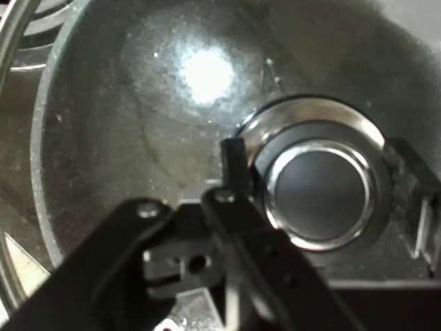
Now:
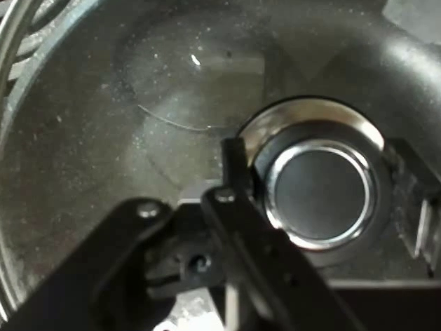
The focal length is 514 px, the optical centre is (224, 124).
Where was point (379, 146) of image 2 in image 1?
moved
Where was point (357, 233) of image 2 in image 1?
moved
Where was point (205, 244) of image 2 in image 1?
on the gripper
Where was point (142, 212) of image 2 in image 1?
on the gripper
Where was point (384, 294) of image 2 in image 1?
on the gripper
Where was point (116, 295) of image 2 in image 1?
on the gripper
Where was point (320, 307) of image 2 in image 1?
on the gripper
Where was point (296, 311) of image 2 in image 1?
on the gripper
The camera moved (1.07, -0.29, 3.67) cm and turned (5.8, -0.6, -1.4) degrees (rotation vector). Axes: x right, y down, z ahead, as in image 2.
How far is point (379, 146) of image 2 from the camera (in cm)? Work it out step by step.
Same point in image 1: it moved, so can't triangulate
Estimated depth: about 16.4 cm
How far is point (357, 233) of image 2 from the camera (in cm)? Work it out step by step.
Same point in image 1: it moved, so can't triangulate
Estimated depth: about 15.9 cm
